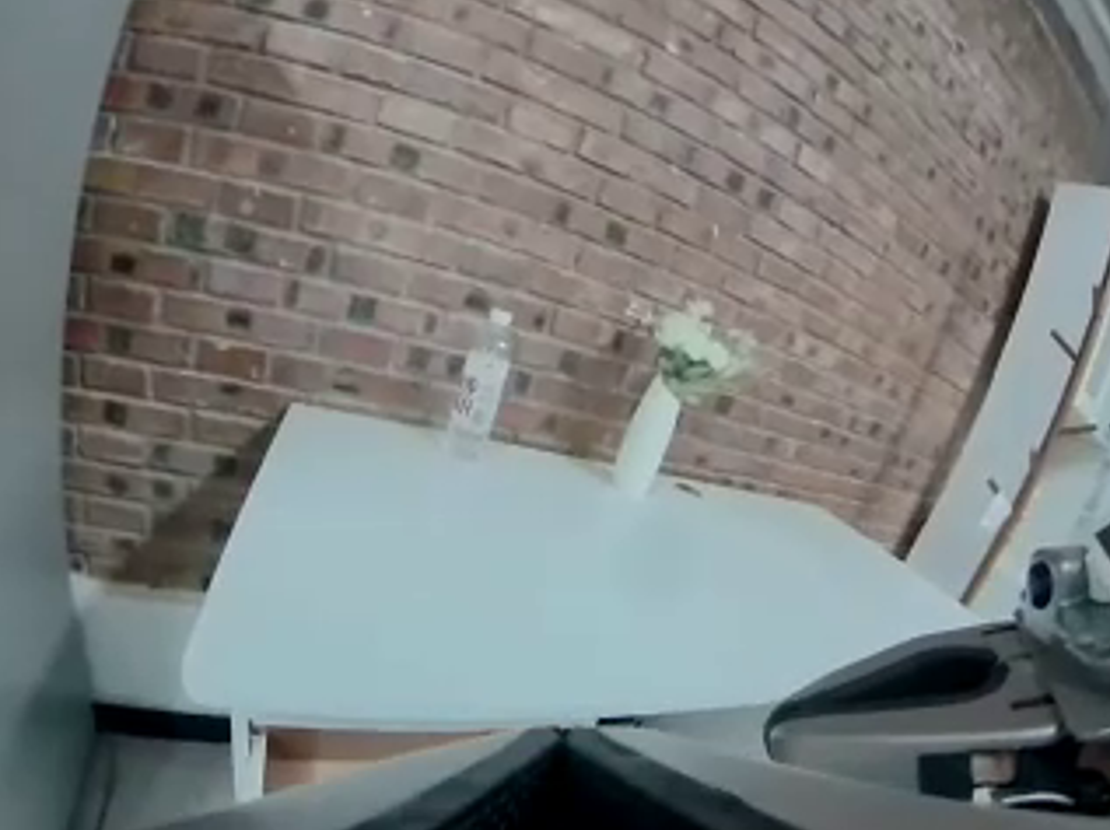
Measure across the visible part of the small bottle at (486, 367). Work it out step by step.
Actual span ~ 21.6 cm
Opposite edges: (462, 452), (503, 311)
Span in the image = sqrt((503 - 462)**2 + (452 - 311)**2) = 147 px
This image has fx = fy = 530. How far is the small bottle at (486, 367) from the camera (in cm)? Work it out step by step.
Depth = focal length * actual span / span in the image = 530 * 21.6 / 147 = 77.9 cm
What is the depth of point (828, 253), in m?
1.016
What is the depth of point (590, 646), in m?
0.463
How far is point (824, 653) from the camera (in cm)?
57.9
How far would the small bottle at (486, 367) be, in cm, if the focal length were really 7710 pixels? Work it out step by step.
Depth = focal length * actual span / span in the image = 7710 * 21.6 / 147 = 1132.9 cm
